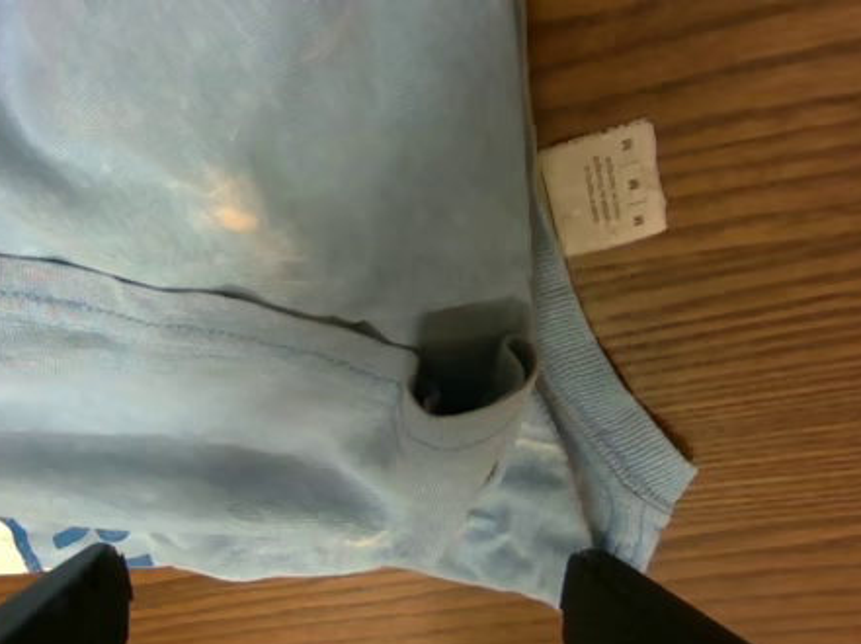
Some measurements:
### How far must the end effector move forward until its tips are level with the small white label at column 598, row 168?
Roughly 6.8cm ahead of the tips.

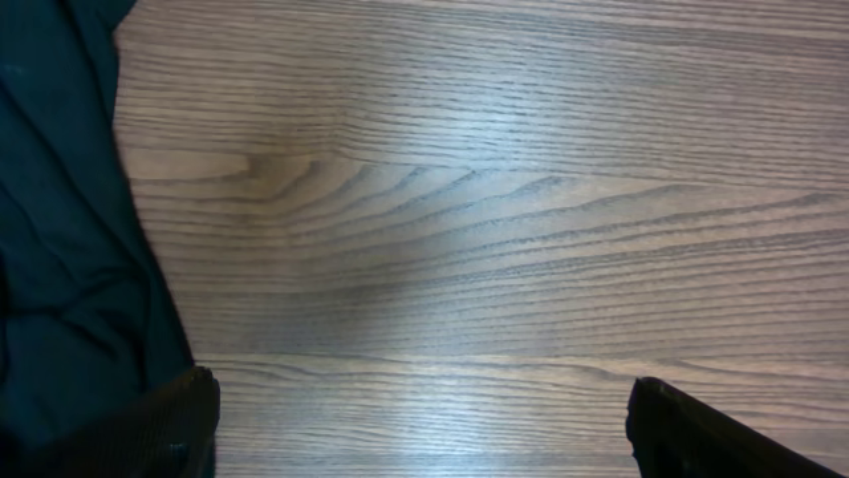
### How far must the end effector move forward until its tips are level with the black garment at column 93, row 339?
Roughly 12.7cm ahead of the tips.

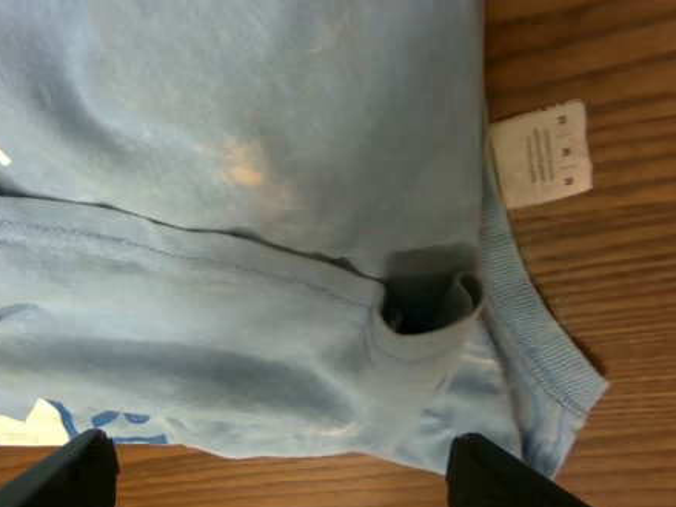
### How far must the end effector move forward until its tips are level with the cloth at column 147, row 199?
Roughly 7.3cm ahead of the tips.

